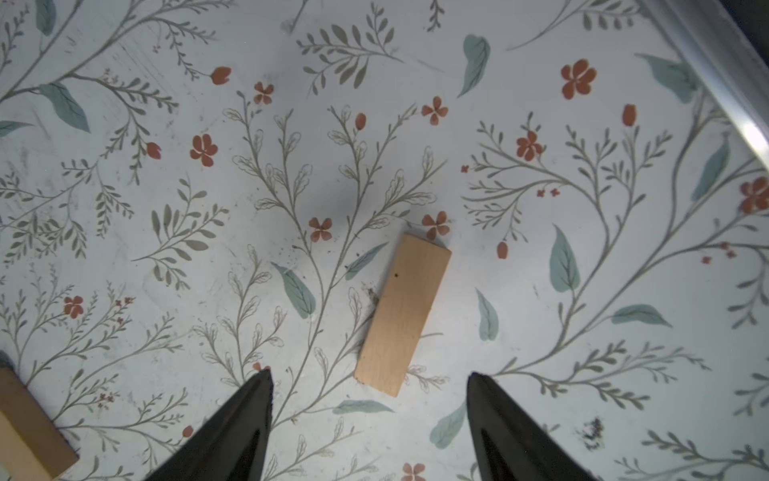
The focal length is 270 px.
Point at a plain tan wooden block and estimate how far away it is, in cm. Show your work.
Pixel: (420, 263)
Edge pixels: (377, 306), (424, 324)
Apparent size = √((424 - 377)² + (324 - 306)²) = 50 px
True size ≈ 2.4 cm
Depth = focal length × true size / apparent size = 270 × 2.4 / 50 = 13.0 cm
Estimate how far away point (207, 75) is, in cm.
15.0
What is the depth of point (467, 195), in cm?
14.0
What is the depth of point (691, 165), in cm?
12.8
